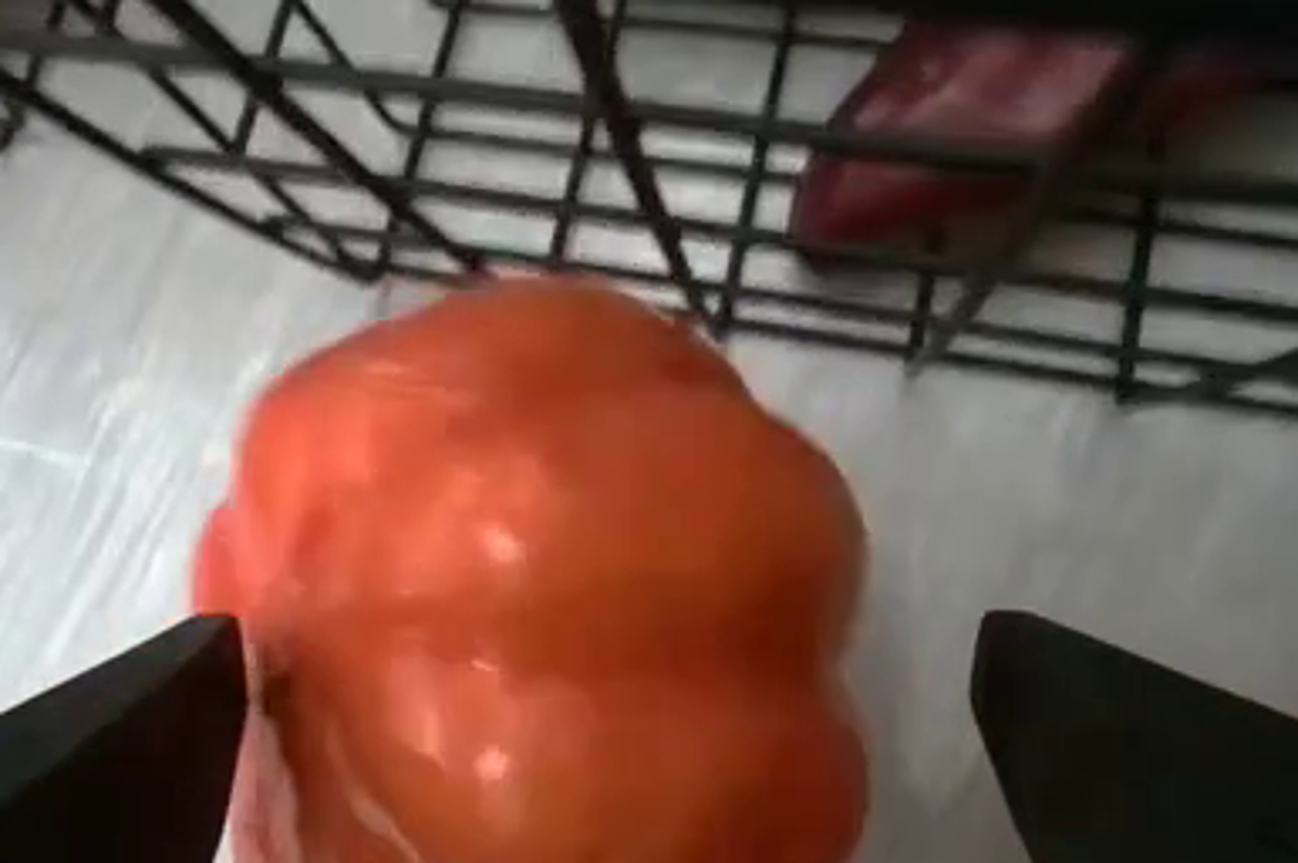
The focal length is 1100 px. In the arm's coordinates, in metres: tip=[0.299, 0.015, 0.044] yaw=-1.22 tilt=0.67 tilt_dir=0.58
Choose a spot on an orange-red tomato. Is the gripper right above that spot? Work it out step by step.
Orange-red tomato: pixel (551, 655)
Where the gripper would land: (610, 670)
Gap right in the picture ≈ -0.002 m
Gap up in the picture ≈ -0.002 m
Picture right, in the arm's axes = (cos(yaw), sin(yaw)) = (cos(-1.22), sin(-1.22)) = (0.344, -0.939)
Picture up, in the arm's axes = (-sin(yaw), cos(yaw)) = (0.939, 0.344)
Move = gap right × picture right + gap up × picture up = -0.002 × (0.344, -0.939) + (-0.002) × (0.939, 0.344) = (-0.003, 0.001) m
Target = tip + move = (0.299, 0.015) + (-0.003, 0.001) = (0.296, 0.016) m
Distance to move = √((-0.003)² + 0.001²) = 0.003 m
Lined up (within 0.02 m)? 0.003 < 0.02, so yes
